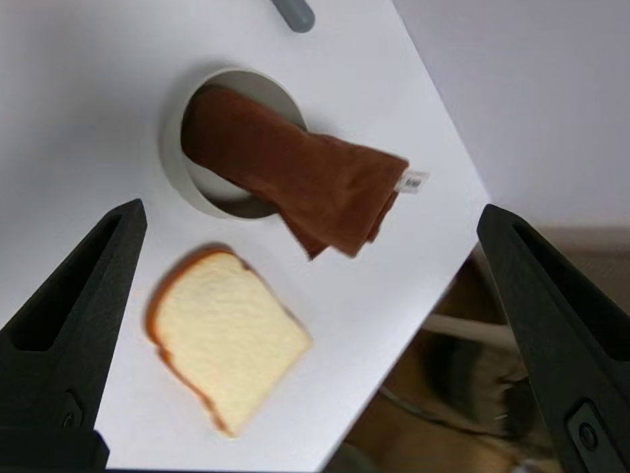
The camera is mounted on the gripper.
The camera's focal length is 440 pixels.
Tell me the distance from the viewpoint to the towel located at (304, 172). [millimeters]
309mm
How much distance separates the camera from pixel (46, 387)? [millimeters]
67mm
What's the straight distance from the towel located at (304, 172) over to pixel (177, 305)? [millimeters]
142mm
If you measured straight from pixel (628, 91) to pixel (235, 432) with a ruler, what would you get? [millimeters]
498mm
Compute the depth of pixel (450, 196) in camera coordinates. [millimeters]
600mm
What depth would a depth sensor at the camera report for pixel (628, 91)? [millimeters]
469mm
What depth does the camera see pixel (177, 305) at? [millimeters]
334mm
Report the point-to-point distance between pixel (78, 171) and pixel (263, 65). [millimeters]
201mm
